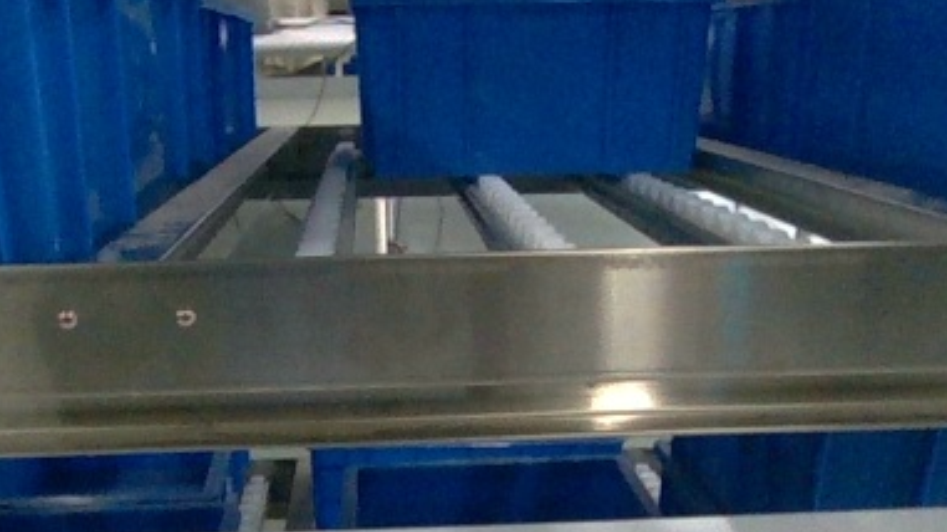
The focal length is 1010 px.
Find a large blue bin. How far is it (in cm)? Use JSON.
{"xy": [364, 473], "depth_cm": 118.0}
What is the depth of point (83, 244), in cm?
50.3
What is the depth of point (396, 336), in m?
0.496
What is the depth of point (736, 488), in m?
1.009
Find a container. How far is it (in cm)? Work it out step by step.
Position in the image: (508, 80)
Edge pixels: (361, 79), (702, 79)
Size in the image = 702 − 361 = 341 px
Real size ≈ 32.0 cm
Distance from the camera = focal length × real size ÷ size in the image = 1010 × 32.0 ÷ 341 = 94.8 cm
